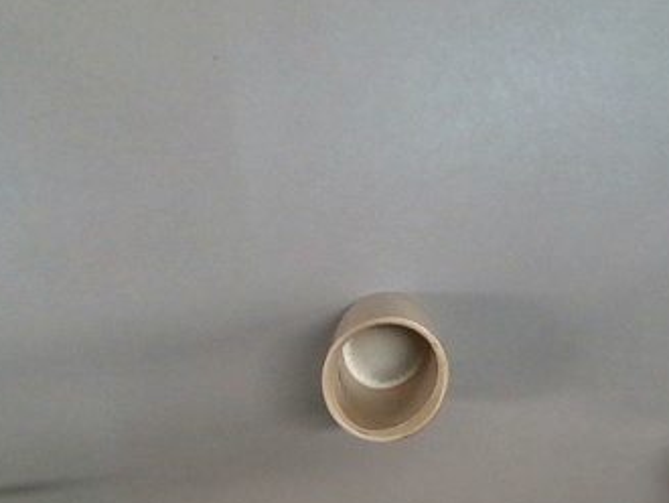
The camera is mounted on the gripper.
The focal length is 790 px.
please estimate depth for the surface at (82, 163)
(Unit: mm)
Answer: ~623 millimetres
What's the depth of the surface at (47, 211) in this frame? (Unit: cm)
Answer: ~62.8 centimetres
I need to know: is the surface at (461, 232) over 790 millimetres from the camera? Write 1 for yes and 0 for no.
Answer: 0
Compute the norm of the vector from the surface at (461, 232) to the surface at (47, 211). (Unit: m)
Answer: ~0.321 metres
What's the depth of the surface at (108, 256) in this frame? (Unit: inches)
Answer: ~24.7 inches
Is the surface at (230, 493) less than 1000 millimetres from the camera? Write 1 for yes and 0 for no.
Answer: 1
